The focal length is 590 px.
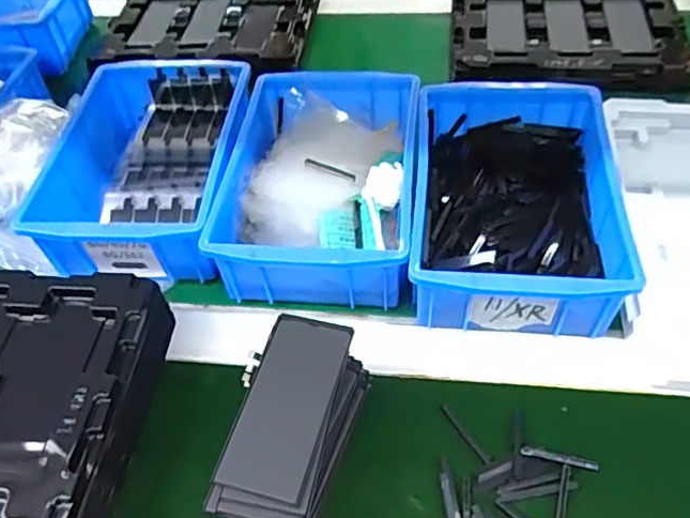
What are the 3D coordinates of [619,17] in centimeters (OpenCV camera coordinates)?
(27.4, -24.0, 61.1)

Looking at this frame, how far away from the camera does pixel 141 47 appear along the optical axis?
62.7cm

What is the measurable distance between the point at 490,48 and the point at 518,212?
22.9 cm

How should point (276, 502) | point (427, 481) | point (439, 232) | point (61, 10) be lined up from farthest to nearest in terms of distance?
point (61, 10) → point (439, 232) → point (427, 481) → point (276, 502)

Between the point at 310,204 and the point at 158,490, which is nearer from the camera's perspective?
the point at 158,490

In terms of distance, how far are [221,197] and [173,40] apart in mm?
301

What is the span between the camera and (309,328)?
1.070 feet

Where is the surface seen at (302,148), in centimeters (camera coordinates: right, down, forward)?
(-3.3, -8.6, 46.9)

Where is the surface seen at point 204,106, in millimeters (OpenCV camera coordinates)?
(-125, -136, 538)

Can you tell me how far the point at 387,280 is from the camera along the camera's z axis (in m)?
0.392

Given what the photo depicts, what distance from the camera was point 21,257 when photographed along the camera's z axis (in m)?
0.446

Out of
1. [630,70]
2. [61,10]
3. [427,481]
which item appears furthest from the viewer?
[61,10]

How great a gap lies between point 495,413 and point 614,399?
7.2 cm

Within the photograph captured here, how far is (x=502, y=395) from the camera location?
1.182 feet

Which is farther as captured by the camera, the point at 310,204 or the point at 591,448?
the point at 310,204

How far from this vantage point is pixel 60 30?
2.046 ft

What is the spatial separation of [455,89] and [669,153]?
18.6 cm

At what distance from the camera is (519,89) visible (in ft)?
1.545

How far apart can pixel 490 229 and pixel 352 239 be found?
99 mm

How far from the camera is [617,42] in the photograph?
0.588 m

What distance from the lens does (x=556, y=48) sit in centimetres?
59.0

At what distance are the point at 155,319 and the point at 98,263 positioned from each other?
0.078 m

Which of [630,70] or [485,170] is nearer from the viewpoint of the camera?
[485,170]
